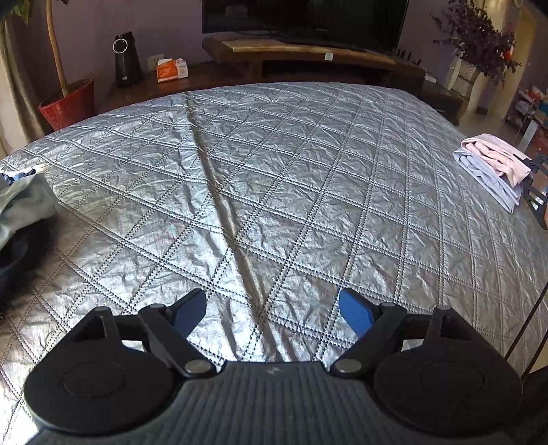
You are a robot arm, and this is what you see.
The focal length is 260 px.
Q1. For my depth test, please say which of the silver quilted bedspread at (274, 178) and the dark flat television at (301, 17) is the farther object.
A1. The dark flat television

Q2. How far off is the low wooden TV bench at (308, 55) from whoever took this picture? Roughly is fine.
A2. ~868 mm

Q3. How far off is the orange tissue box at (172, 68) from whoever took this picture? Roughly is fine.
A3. ~841 mm

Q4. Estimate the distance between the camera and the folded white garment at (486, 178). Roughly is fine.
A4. ~337 mm

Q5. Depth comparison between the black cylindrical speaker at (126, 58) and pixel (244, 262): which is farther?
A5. The black cylindrical speaker at (126, 58)

